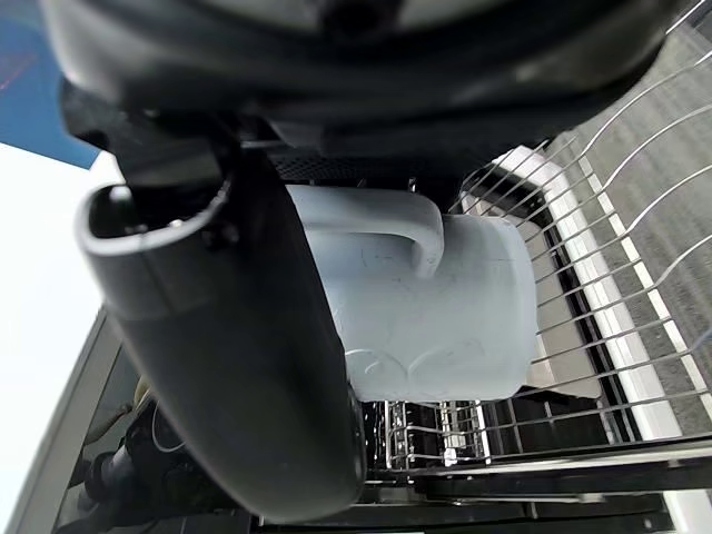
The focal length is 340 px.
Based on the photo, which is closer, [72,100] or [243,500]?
[72,100]

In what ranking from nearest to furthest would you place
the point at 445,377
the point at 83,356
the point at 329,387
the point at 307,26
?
the point at 307,26 → the point at 329,387 → the point at 445,377 → the point at 83,356

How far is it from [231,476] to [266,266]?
0.043 m

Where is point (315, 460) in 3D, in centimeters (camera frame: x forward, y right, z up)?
(6.9, -0.9, -3.9)

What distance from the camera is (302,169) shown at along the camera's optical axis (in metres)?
0.078

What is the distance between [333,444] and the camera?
71 mm

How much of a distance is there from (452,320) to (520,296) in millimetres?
23

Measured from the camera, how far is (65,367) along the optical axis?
18.8 centimetres

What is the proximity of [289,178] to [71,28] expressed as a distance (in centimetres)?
4.9

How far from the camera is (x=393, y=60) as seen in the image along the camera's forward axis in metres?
0.044

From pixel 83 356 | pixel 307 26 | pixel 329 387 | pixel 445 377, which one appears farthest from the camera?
pixel 83 356

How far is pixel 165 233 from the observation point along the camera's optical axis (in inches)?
1.83

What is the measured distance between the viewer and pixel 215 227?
4.8cm

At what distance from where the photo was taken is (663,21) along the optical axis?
0.044 meters

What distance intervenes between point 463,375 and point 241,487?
6.9 centimetres

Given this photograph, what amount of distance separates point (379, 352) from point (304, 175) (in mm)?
56

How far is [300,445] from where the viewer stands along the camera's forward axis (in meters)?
0.066

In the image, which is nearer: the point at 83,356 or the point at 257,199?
the point at 257,199

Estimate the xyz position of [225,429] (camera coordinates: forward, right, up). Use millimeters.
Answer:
(61, -24, -28)

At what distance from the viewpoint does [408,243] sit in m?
0.104

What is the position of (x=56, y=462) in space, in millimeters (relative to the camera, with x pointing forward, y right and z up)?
(167, -154, -96)
